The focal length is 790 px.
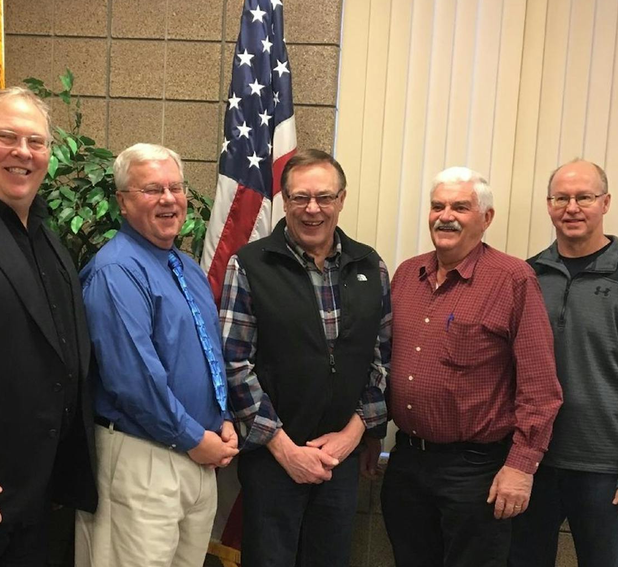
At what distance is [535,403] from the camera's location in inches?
86.8

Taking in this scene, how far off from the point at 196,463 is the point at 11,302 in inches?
26.2

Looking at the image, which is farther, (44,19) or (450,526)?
(44,19)

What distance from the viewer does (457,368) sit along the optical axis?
7.34 ft

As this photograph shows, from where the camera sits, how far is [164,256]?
6.92ft

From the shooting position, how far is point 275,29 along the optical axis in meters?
2.62

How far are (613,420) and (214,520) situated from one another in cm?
124

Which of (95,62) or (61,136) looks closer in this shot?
(61,136)

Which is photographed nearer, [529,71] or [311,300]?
[311,300]

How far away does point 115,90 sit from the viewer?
2912mm

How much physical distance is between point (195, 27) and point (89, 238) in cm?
93

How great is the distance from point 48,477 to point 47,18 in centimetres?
184

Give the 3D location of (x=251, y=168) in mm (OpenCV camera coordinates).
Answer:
(-185, -370, 2559)

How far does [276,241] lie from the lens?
2255mm

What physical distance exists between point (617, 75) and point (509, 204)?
1.91 feet

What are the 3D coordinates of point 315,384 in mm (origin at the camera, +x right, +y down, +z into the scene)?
(17, 278, 2176)

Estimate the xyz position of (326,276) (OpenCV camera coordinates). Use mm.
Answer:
(51, -20, 2281)

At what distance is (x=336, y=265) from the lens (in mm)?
2310

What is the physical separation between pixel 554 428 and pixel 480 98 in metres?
1.24

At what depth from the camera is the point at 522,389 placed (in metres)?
2.22

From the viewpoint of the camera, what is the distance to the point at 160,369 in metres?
1.91
